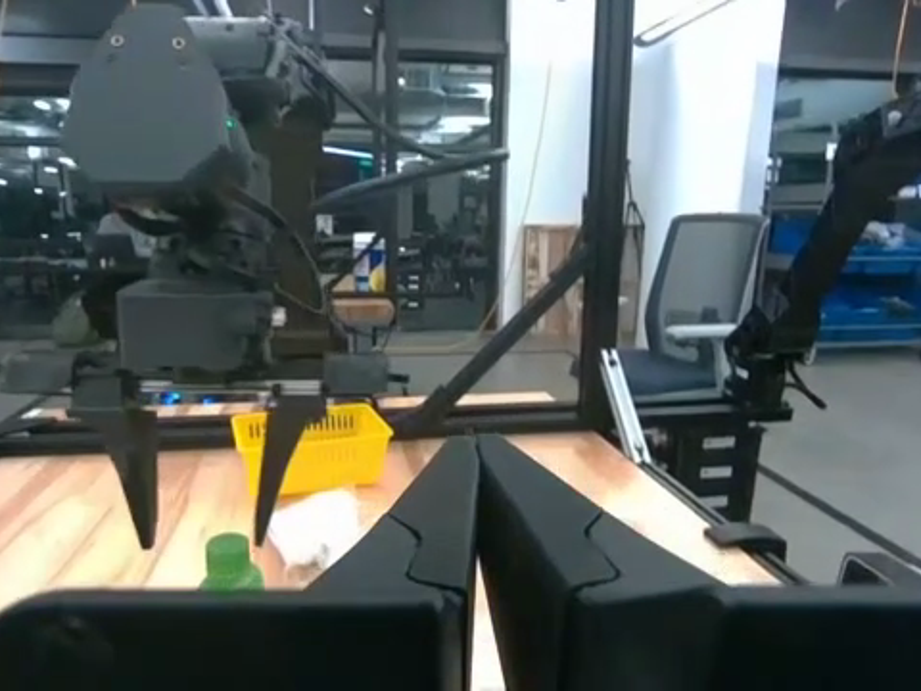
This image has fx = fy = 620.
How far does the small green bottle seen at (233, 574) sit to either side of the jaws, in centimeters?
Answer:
Left 11.2 cm
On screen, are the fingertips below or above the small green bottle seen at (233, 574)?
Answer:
Above
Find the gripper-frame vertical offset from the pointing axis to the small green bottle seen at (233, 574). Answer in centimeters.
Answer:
Down 17.0 cm
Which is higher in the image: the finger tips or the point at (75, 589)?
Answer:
The finger tips
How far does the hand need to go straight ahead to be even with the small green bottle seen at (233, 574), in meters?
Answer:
0.174 m
